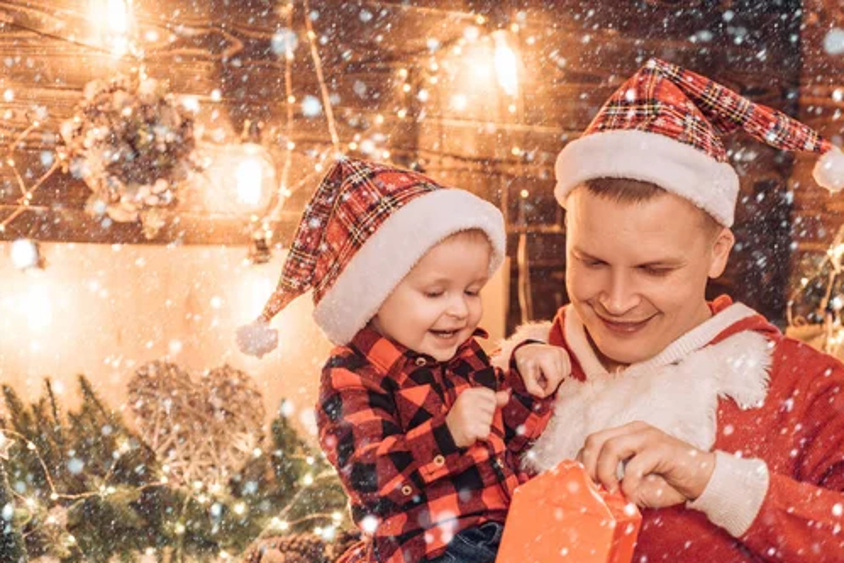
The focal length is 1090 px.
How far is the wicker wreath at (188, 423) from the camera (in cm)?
248.0
